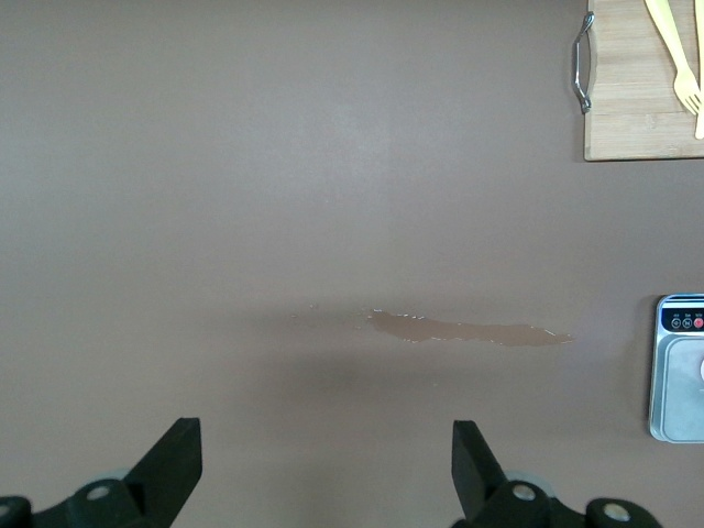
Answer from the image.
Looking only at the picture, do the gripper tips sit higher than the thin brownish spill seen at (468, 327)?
No

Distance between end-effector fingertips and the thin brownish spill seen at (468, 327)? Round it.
About 18 in

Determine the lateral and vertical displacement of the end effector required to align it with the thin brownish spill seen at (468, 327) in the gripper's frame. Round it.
Right: 6 in and down: 2 in

